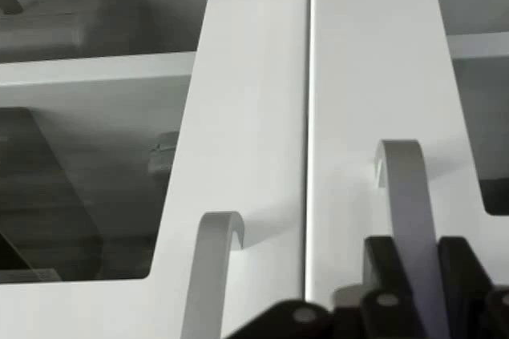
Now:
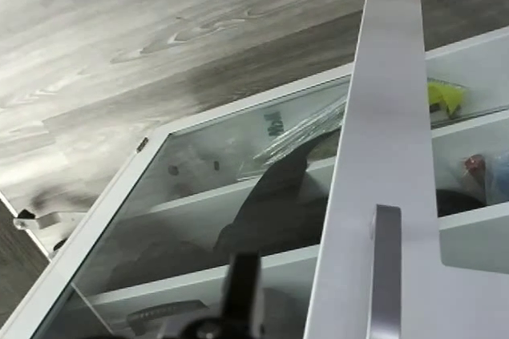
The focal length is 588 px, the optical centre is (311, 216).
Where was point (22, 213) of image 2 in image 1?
out of view
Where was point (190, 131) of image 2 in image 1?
out of view
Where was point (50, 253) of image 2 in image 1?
out of view
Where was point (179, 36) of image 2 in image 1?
out of view
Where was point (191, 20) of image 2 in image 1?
out of view
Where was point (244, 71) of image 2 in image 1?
out of view
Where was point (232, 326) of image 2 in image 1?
on the gripper
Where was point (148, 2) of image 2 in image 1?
out of view
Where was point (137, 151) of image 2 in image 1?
out of view
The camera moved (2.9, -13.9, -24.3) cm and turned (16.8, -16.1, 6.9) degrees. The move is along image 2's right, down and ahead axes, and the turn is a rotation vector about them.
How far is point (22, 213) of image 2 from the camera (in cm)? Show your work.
In image 1: out of view, so can't triangulate
Estimated depth ≈ 179.5 cm
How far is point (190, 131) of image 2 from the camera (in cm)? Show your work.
In image 1: out of view, so can't triangulate
Estimated depth ≈ 140.1 cm
